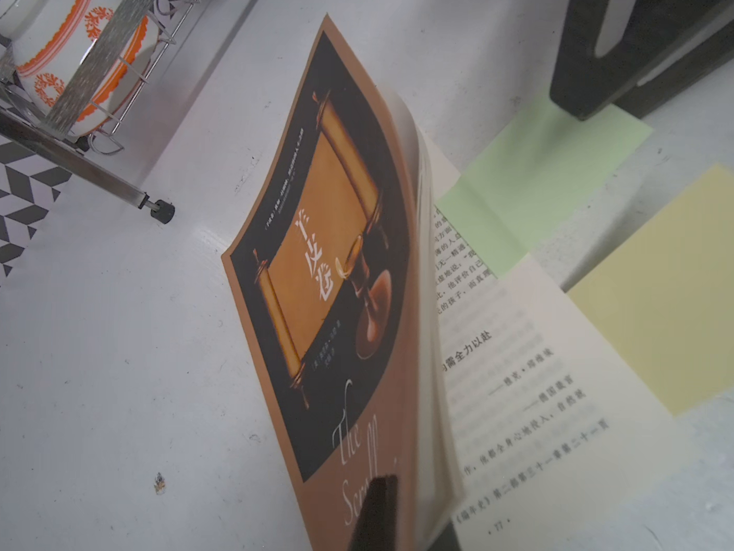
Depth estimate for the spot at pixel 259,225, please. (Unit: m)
Its depth is about 0.232 metres.
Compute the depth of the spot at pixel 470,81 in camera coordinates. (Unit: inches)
7.5 inches, roughly.
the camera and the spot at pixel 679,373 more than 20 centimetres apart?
No
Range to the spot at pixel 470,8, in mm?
207 millimetres.
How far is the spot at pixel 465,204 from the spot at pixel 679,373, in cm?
Around 9.9 centimetres, point to point.
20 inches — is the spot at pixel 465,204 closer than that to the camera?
Yes
